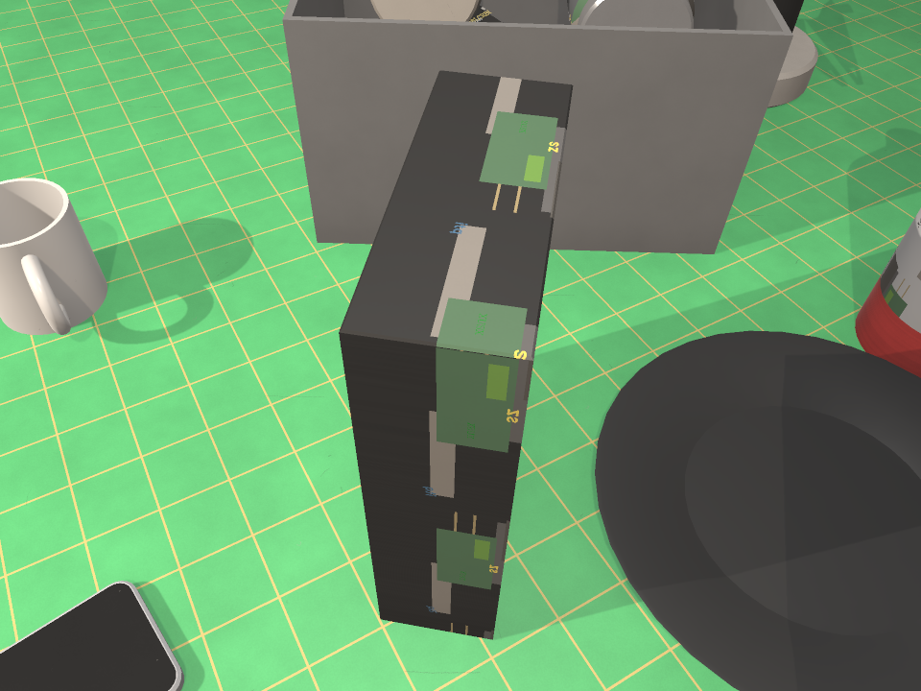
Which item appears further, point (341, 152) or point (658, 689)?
point (341, 152)

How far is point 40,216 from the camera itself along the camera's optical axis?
1.671ft

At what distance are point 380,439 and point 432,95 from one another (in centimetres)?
14.3

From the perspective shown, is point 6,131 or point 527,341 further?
point 6,131

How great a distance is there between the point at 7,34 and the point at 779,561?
855mm

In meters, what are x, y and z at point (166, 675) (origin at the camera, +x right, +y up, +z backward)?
(-0.137, -0.153, -0.350)

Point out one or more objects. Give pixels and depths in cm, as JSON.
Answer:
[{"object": "mug", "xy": [46, 257], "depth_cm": 46.4}]

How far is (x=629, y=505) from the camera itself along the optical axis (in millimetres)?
409

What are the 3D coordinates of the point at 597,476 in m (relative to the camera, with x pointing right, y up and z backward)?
(0.076, -0.073, -0.417)

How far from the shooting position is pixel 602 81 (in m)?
0.466

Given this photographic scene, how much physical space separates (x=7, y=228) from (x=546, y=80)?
0.369 meters

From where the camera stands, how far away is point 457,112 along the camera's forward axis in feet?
0.977

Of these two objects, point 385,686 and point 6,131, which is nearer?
point 385,686

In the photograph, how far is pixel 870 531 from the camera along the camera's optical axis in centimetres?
41.2

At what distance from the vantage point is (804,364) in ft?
1.578

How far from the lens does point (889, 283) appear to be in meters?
0.477

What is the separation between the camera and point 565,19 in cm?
63.5

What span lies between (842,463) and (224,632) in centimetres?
35.5
